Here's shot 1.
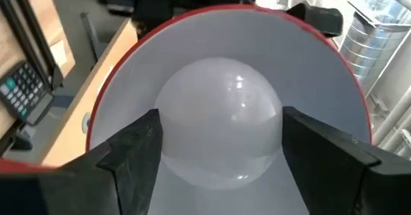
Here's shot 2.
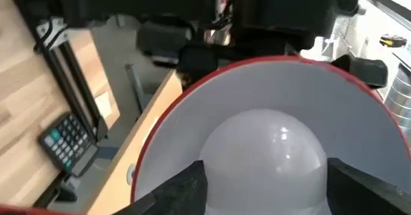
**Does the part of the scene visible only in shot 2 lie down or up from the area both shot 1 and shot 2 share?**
Up.

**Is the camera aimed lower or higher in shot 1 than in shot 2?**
Lower.

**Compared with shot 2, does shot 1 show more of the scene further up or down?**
Down.

